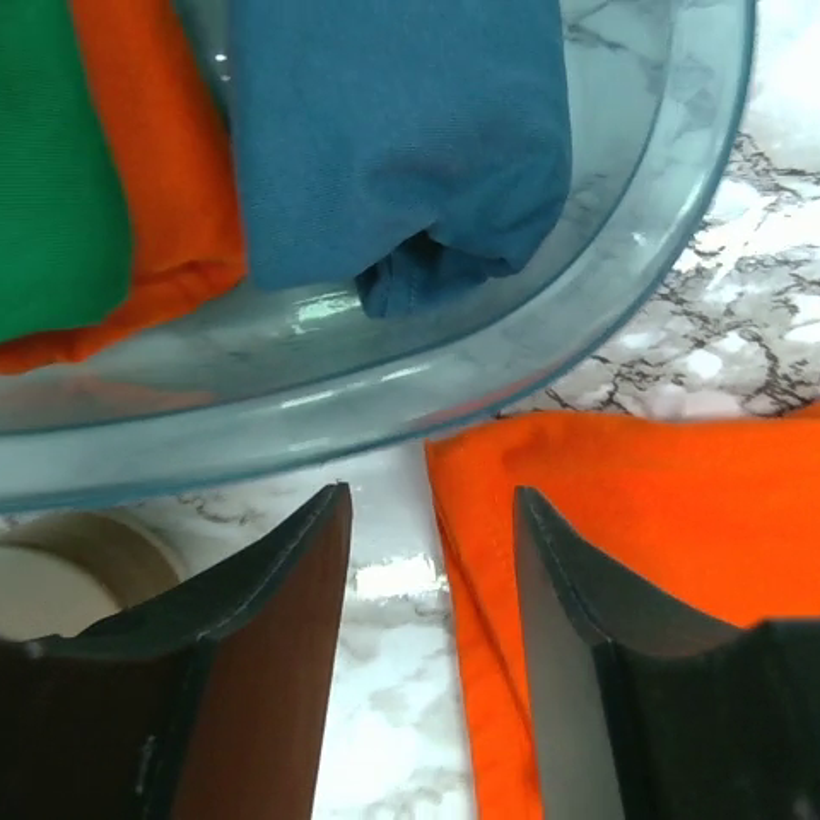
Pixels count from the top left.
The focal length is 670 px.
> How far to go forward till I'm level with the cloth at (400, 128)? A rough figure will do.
5 cm
